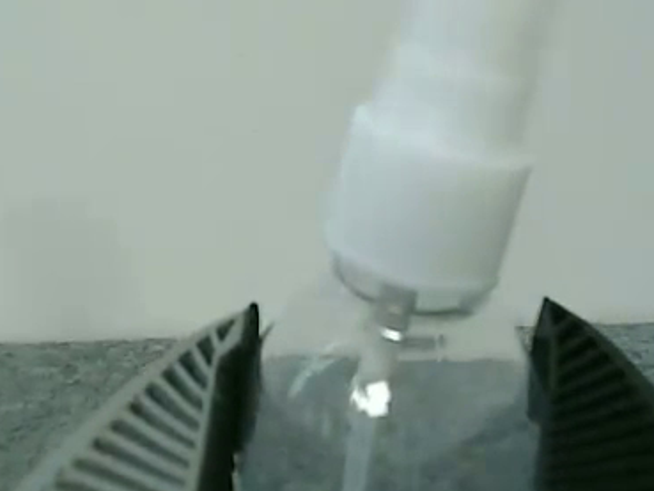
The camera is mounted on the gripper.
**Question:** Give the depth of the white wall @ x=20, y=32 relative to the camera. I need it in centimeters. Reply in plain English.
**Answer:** The distance from the camera to the white wall @ x=20, y=32 is 19.4 cm.

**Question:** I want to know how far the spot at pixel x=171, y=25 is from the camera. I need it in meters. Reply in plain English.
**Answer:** The distance from the camera to the spot at pixel x=171, y=25 is 0.193 m.

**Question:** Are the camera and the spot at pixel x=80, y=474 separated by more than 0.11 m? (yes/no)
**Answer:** No.

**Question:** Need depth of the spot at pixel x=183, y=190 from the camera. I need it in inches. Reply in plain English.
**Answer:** The distance from the camera to the spot at pixel x=183, y=190 is 8.6 in.

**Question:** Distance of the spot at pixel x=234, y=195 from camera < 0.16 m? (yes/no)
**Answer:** No.

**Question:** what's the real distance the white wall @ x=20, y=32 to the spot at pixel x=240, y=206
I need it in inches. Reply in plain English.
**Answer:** The distance separating the white wall @ x=20, y=32 and the spot at pixel x=240, y=206 is roughly 2.8 in.

